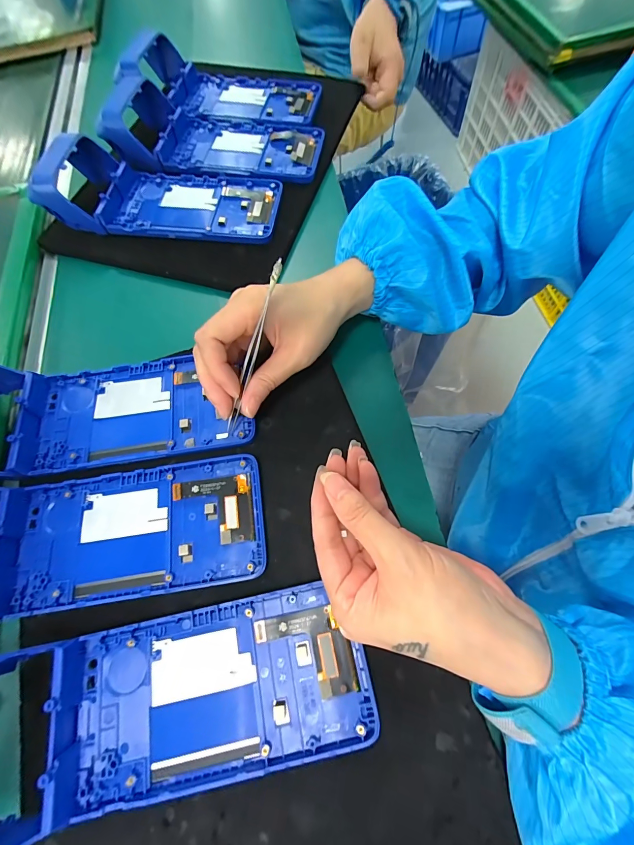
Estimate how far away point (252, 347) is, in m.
0.220
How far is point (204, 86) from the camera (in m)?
0.366
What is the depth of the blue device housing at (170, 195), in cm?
32.3
